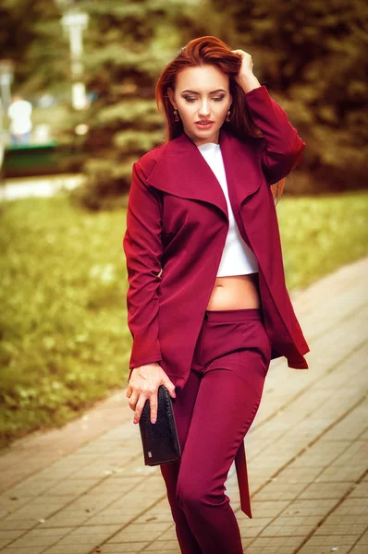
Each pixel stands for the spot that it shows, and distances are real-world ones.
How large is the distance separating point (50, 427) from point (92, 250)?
731 centimetres

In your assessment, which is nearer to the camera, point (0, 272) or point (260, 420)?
point (260, 420)

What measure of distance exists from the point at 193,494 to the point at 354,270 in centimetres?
941

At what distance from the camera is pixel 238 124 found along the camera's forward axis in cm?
345

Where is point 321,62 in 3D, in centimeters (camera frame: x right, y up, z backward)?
(302, 473, -2106)

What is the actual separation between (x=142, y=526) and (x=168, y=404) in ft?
5.31

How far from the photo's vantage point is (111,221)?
57.2 ft

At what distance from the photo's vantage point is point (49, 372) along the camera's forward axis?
810 cm

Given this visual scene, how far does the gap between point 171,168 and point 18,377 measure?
4804mm

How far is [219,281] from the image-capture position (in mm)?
3350

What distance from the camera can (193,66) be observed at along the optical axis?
3.35m

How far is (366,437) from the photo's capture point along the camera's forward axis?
574cm

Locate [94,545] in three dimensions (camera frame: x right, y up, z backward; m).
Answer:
(-0.42, -1.26, -4.48)

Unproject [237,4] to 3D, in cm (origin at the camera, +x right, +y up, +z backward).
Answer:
(118, 609, -2131)

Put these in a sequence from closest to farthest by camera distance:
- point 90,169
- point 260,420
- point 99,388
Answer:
point 260,420 → point 99,388 → point 90,169

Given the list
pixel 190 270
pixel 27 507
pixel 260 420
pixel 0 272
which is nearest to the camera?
pixel 190 270

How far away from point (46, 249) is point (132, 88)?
19.4 ft

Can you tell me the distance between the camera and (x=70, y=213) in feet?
63.0

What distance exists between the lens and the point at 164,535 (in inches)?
177

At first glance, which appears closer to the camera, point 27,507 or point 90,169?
point 27,507

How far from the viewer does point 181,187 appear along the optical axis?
10.8 ft

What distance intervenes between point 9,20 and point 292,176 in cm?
2236
